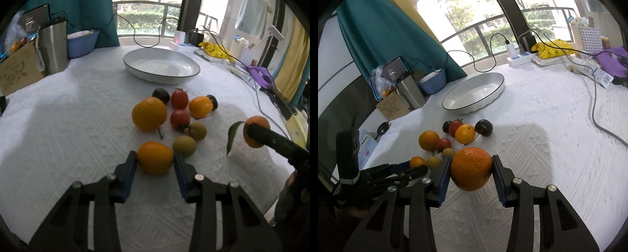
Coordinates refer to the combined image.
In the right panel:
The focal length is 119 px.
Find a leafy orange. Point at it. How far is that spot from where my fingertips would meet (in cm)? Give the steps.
Where the fingertips would meet: at (472, 159), depth: about 12.9 cm
Leafy orange: at (471, 168), depth: about 9.3 cm
Forward = object depth - fingertip depth = 9.3 - 12.9 = -3.6 cm
Right of the fingertips: about -0.1 cm
Down from the fingertips: about -0.2 cm
Straight-line distance = sqrt(forward^2 + right^2 + down^2) = sqrt((-3.6)^2 + (-0.1)^2 + (-0.2)^2) = 3.6 cm
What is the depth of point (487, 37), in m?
1.51
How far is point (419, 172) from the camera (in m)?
0.17
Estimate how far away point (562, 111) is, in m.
0.15
